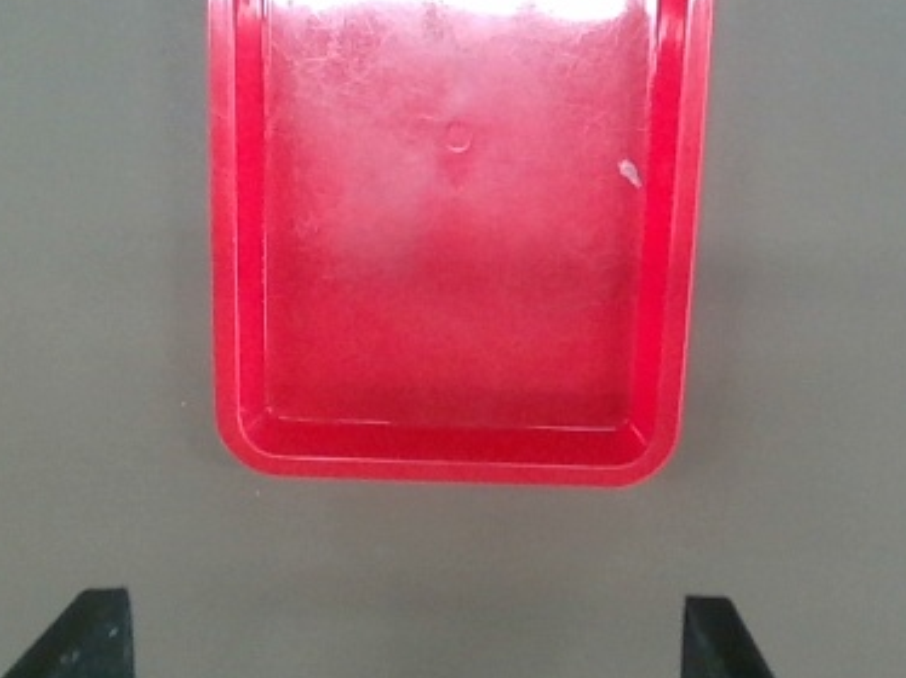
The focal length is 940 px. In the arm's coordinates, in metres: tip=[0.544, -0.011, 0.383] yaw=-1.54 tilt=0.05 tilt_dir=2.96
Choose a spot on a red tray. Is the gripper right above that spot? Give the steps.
Red tray: pixel (459, 59)
Where the gripper would land: (459, 269)
Gap right in the picture ≈ 0.003 m
Gap up in the picture ≈ 0.119 m
Picture right, in the arm's axes = (cos(yaw), sin(yaw)) = (cos(-1.54), sin(-1.54)) = (0.031, -1.000)
Picture up, in the arm's axes = (-sin(yaw), cos(yaw)) = (1.000, 0.031)
Move = gap right × picture right + gap up × picture up = 0.003 × (0.031, -1.000) + 0.119 × (1.000, 0.031) = (0.119, 0.001) m
New position = tip + move = (0.544, -0.011) + (0.119, 0.001) = (0.663, -0.010) m
Distance to move = √(0.119² + 0.001²) = 0.119 m
Lined up (within 0.02 m)? 0.119 ≥ 0.02, so no
